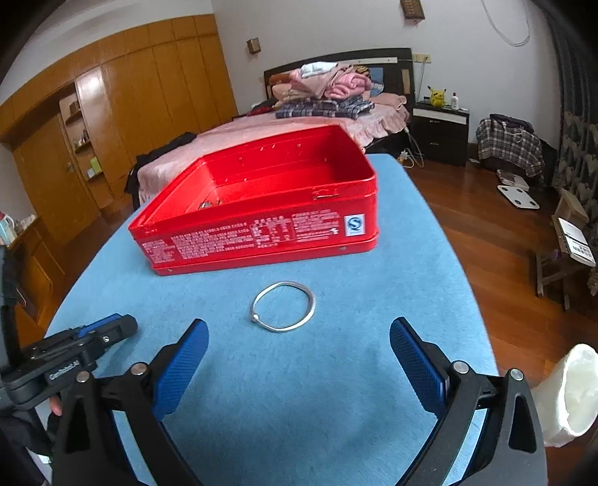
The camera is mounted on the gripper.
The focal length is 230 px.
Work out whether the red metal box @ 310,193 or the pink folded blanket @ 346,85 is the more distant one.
pink folded blanket
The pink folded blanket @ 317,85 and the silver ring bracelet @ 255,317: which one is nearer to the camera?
silver ring bracelet
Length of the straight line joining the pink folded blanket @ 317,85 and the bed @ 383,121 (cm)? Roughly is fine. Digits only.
60
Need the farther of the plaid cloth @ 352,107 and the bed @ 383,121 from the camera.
bed
